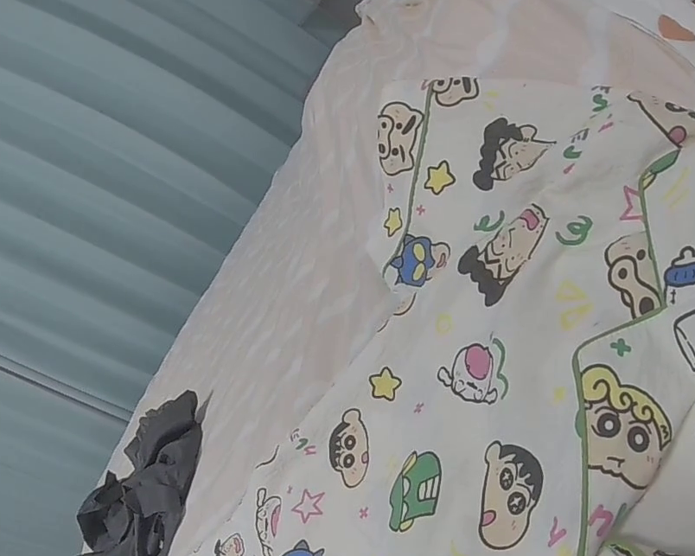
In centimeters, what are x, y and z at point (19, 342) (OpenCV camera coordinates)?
(-123.8, 17.4, 144.4)

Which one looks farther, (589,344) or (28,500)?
(28,500)

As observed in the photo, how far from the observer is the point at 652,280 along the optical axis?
0.176m

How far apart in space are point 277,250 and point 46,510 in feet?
6.237

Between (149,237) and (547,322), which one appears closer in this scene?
(547,322)

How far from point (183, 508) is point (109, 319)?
1.186 meters

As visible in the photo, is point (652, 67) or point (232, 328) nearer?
point (652, 67)

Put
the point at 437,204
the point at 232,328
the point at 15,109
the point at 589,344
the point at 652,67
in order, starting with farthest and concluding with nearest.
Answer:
the point at 15,109
the point at 232,328
the point at 437,204
the point at 652,67
the point at 589,344

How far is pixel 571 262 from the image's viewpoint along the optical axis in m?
0.219

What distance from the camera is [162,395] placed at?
1089 mm

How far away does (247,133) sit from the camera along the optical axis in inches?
57.88

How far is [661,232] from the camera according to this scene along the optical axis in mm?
177

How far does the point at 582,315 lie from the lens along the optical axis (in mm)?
201

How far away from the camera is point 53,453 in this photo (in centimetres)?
159.1

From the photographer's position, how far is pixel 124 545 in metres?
0.579

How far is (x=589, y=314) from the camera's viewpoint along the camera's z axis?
7.83 inches

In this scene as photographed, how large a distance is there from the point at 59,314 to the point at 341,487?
1.567 m

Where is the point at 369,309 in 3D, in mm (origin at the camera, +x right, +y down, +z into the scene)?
(19, 26, 381)

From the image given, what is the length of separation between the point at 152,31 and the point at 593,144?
58.33 inches

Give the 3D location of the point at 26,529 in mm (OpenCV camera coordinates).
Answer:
(-1610, 1140, 1639)

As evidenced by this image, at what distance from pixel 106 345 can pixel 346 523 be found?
1.561 metres

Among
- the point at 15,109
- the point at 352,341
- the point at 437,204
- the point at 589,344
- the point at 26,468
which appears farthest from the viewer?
the point at 26,468

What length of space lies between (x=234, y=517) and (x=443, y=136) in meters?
0.362
